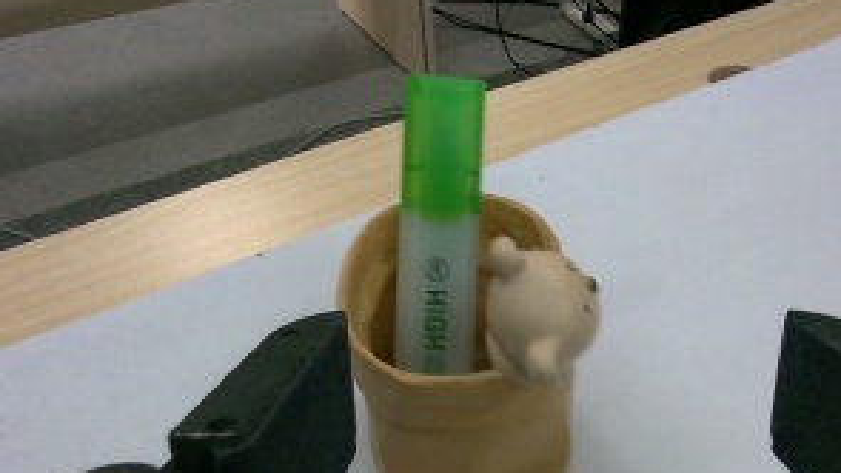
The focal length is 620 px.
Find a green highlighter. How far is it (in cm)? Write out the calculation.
Location: (440, 217)
Edge pixels: (401, 222), (481, 226)
Apparent size = √((481 − 401)² + (226 − 222)²) = 80 px
Physical size ≈ 2.4 cm
Depth = focal length × physical size / apparent size = 620 × 2.4 / 80 = 18.6 cm
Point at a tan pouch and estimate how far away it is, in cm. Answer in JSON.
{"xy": [457, 417], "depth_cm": 15.8}
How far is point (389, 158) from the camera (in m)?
0.382
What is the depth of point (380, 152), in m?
0.384
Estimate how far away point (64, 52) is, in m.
1.869
